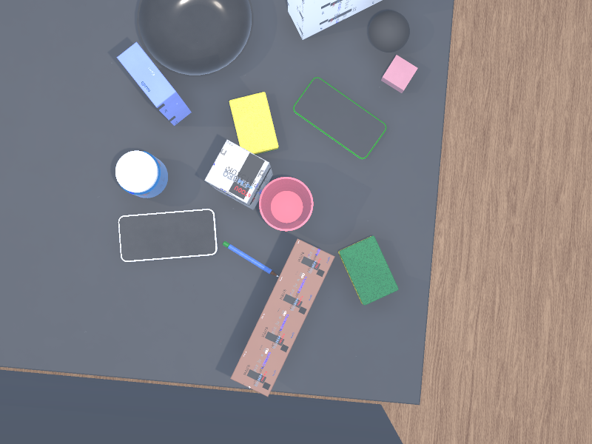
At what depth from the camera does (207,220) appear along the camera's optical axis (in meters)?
1.474

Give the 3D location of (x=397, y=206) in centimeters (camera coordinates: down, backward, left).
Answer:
(-2.5, -148.3, -16.7)

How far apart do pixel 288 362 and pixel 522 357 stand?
89.0cm

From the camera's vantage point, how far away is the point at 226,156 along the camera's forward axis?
1290 millimetres

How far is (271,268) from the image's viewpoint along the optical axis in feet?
4.855

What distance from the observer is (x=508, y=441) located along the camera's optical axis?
215.7 cm

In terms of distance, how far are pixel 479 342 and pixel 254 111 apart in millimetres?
983

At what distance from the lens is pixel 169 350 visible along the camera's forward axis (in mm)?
1475

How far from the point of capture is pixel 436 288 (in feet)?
7.120

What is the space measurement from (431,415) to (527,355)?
27.2cm

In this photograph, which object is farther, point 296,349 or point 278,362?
point 296,349

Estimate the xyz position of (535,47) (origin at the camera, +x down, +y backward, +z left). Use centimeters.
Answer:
(-42.2, -219.0, -57.9)

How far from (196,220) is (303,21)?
36.4 cm

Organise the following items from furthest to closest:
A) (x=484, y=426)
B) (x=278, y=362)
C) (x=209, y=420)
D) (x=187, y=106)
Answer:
1. (x=484, y=426)
2. (x=209, y=420)
3. (x=187, y=106)
4. (x=278, y=362)

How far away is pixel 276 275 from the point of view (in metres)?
1.474

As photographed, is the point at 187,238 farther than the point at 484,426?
No

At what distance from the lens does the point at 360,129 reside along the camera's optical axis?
147.9 cm
